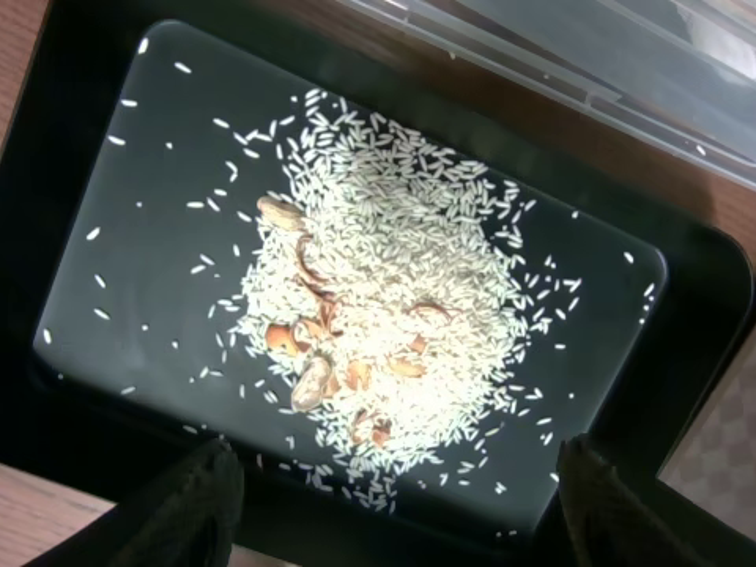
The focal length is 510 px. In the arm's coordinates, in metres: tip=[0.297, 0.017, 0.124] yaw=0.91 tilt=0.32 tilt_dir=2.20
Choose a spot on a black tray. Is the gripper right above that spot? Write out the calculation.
Black tray: pixel (60, 432)
Going straight down, the gripper lands at: (365, 318)
Error right in the image ≈ -0.126 m
Error up in the image ≈ -0.045 m
Image right, in the arm's axes = (cos(yaw), sin(yaw)) = (cos(0.91), sin(0.91)) = (0.614, 0.790)
Image up, in the arm's axes = (-sin(yaw), cos(yaw)) = (-0.790, 0.614)
Move = error right × image right + error up × image up = -0.126 × (0.614, 0.790) + (-0.045) × (-0.790, 0.614) = (-0.042, -0.127) m
Goal = tip + move = (0.297, 0.017) + (-0.042, -0.127) = (0.255, -0.110) m
Length of the move = √((-0.042)² + (-0.127)²) = 0.134 m
Lined up (within 0.02 m)? 0.134 ≥ 0.02, so no
